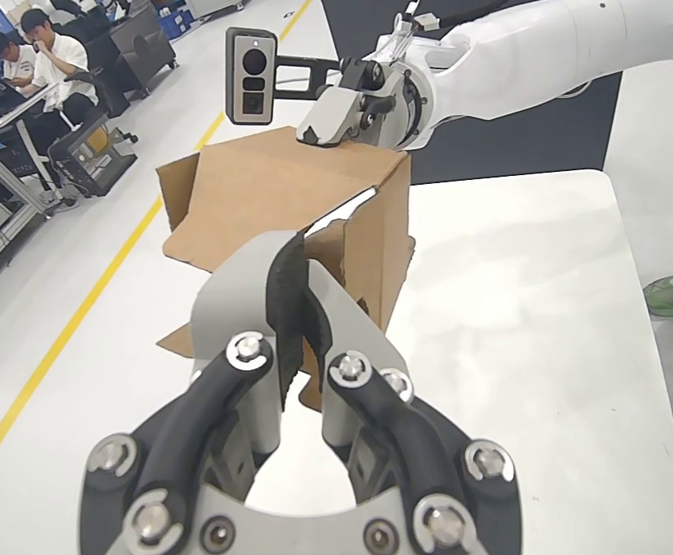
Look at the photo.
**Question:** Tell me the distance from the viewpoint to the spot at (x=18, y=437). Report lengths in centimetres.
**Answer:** Approx. 148.7 centimetres

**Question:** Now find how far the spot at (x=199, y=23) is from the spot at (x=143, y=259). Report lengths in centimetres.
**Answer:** Approx. 511.5 centimetres

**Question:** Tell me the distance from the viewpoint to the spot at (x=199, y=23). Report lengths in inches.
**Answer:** Approx. 212.2 inches

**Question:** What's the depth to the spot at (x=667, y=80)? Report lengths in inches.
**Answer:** Approx. 69.0 inches

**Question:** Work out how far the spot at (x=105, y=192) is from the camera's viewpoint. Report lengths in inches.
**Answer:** Approx. 104.5 inches

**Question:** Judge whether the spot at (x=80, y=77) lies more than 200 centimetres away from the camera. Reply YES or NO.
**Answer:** YES

